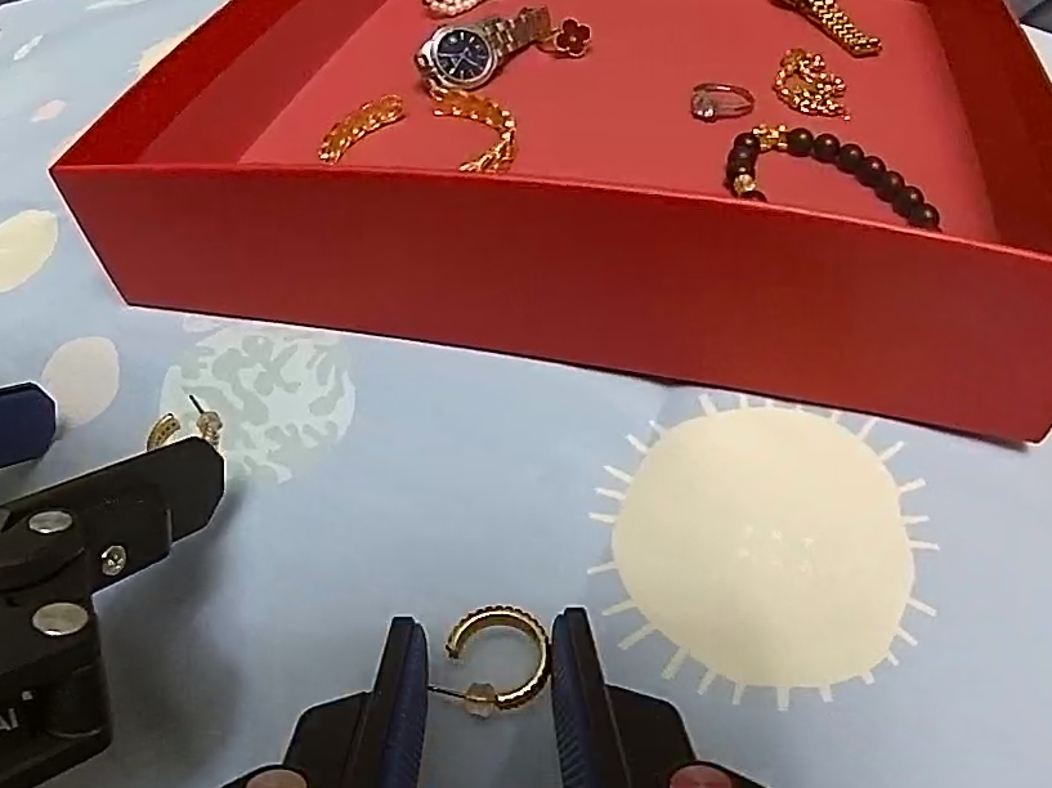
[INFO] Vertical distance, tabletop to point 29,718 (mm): 58
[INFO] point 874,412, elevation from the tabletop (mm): 0
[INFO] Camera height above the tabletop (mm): 135
